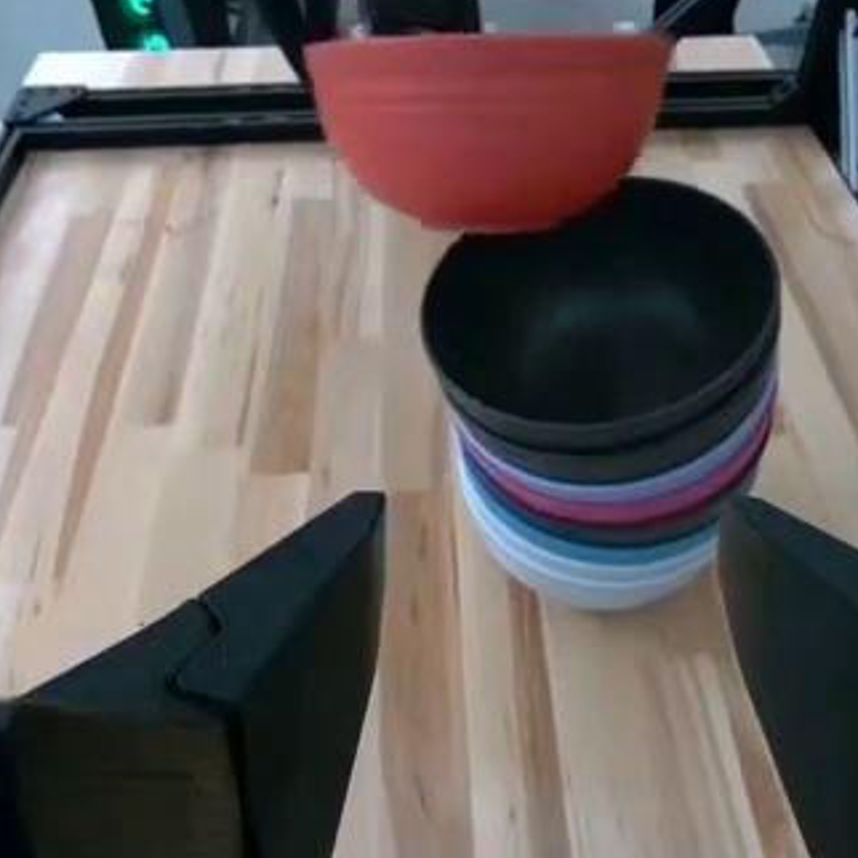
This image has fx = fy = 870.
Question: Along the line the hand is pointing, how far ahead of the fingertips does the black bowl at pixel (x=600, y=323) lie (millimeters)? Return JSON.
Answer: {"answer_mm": 303}

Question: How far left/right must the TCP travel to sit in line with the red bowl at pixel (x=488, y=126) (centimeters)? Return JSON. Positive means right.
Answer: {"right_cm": -1.2}

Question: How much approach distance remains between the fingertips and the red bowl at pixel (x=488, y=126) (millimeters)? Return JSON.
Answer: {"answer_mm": 223}

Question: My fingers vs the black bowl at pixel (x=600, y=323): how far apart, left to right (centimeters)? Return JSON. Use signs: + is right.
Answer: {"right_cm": 4.1}

